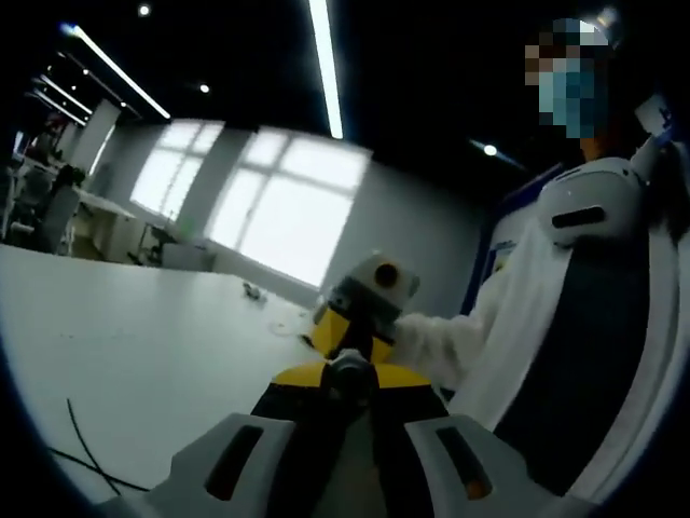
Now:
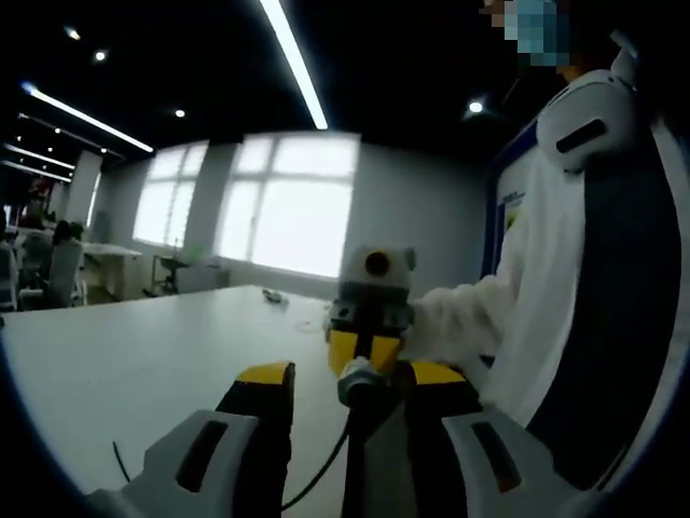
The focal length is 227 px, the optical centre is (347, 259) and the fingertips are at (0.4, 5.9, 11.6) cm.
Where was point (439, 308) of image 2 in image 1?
[413, 332]
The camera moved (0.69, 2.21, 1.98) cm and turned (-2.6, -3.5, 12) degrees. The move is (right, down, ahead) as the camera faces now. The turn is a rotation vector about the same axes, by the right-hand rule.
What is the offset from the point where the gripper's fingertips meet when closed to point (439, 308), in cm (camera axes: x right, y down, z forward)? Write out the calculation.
Same point in image 1: (413, 332)
Lens distortion: small
Corrected for the turn = (413, 332) rotated by (2.6, 3.5, -12) degrees = (440, 305)
Disparity in y = 305 − 308 = -3 px, too small to triangulate
Estimated depth ≈ 33.6 cm
Right of the camera ≈ 14.6 cm
Down from the camera ≈ 7.7 cm
From the fingertips = (right, down, depth) − fingertips = (14.6, 7.7, 33.6) − (0.4, 5.9, 11.6) = (14.2, 1.8, 22.0) cm
Between the fingers? no
